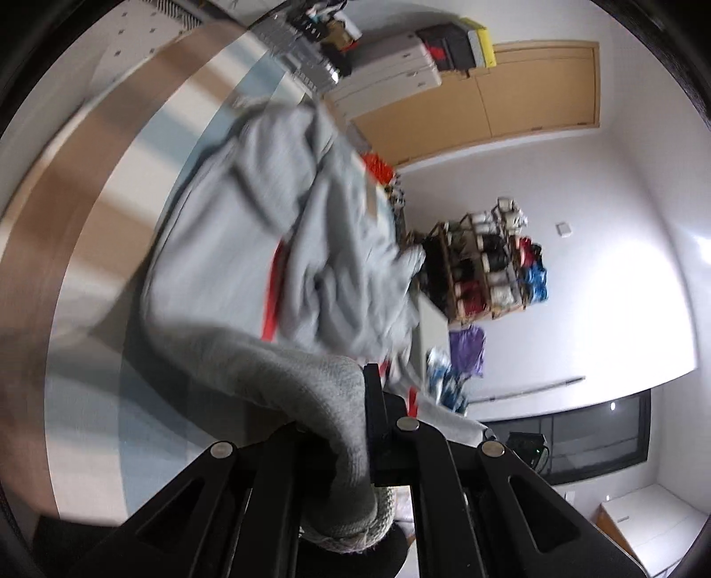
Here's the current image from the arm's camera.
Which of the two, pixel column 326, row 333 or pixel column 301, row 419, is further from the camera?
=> pixel column 326, row 333
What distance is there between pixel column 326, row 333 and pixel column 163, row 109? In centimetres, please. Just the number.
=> 28.6
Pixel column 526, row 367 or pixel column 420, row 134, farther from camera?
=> pixel column 420, row 134
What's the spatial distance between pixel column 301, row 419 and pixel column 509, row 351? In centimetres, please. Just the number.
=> 173.3
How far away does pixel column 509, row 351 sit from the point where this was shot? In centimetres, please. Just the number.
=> 148.7
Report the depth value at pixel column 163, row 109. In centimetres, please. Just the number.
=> 15.3
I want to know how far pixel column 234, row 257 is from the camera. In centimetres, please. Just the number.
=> 22.2
